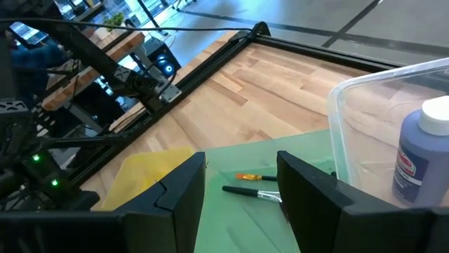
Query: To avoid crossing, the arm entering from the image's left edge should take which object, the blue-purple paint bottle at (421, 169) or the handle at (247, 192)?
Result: the handle
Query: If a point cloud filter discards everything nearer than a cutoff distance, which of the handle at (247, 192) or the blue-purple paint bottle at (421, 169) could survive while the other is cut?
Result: the handle
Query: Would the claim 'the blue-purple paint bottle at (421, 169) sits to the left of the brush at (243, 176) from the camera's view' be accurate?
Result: no
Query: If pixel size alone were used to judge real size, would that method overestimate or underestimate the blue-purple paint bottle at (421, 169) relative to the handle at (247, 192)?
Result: overestimate
